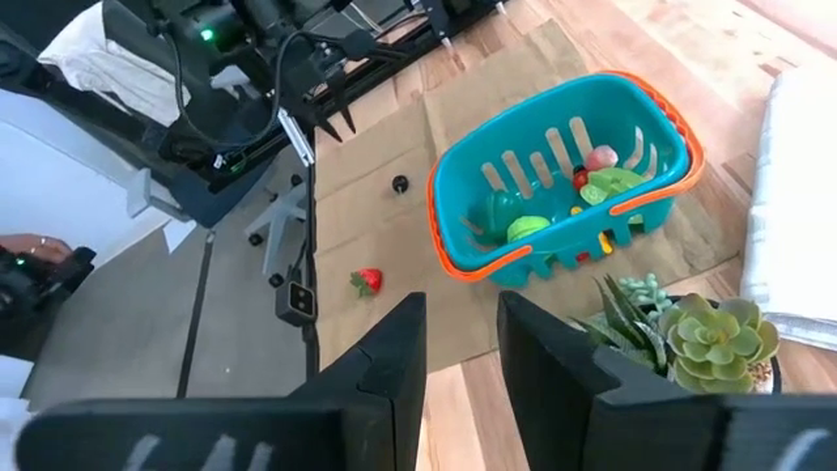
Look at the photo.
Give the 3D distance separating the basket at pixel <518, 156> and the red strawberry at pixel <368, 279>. 24 cm
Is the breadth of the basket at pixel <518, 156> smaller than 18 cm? No
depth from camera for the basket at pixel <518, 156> 48 cm
